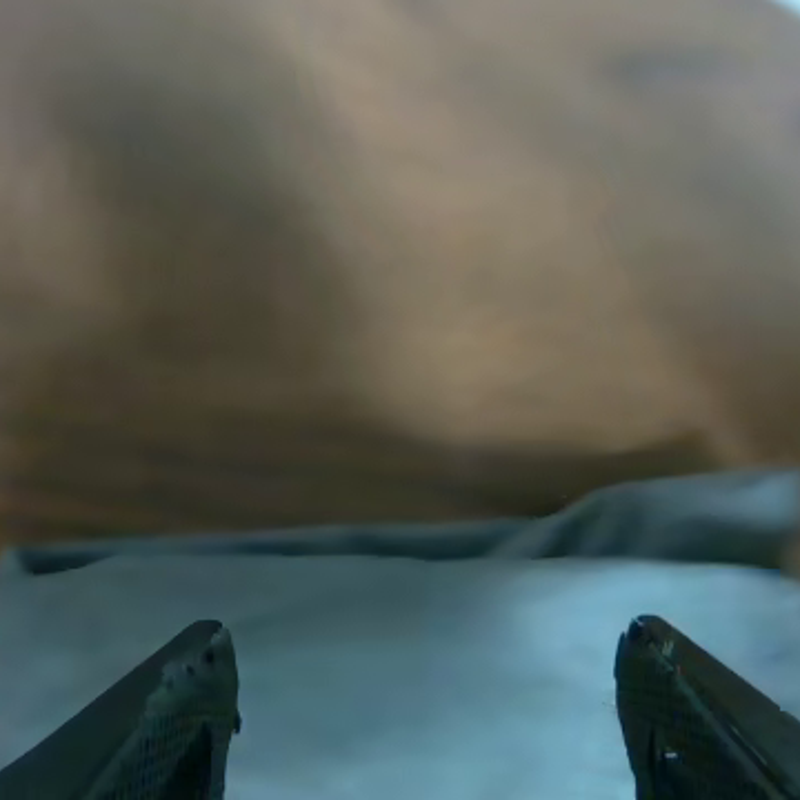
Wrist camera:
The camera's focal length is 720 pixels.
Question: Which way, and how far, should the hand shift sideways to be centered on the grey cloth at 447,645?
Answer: right by 0.6 centimeters

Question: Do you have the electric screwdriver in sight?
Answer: no

